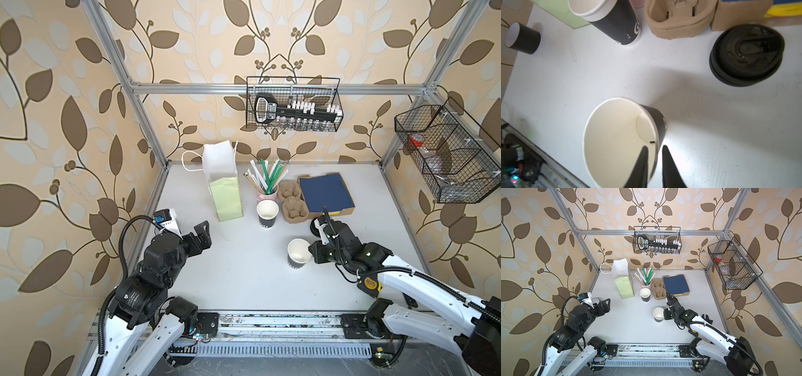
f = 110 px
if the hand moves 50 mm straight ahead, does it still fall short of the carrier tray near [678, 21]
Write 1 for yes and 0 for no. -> 1
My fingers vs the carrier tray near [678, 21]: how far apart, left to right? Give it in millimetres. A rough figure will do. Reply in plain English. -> Probably 34 mm to the right.
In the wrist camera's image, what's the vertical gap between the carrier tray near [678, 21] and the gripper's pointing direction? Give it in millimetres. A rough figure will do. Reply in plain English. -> 103 mm up relative to the gripper axis.
